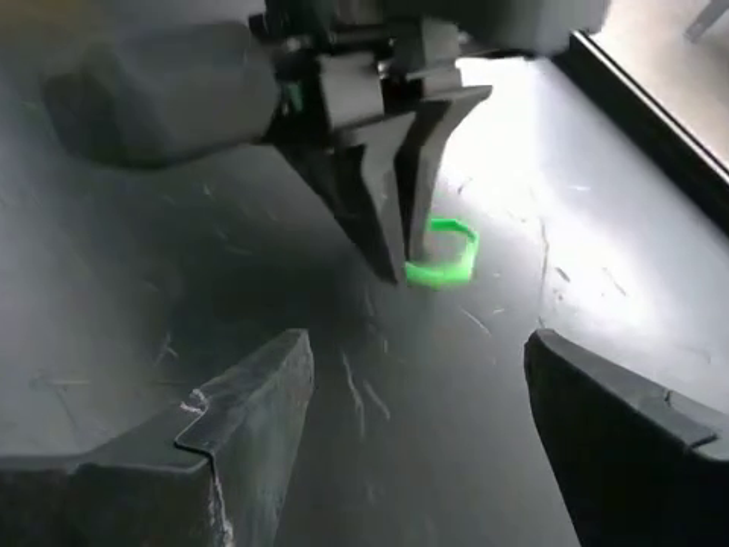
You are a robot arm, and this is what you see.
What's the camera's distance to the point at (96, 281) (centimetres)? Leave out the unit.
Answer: 20.8
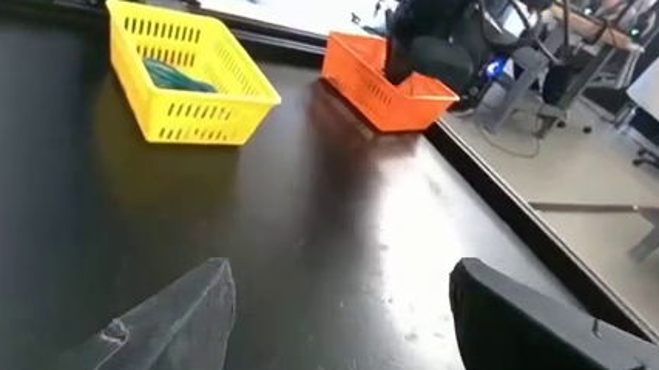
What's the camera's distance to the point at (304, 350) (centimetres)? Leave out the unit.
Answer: 30.5
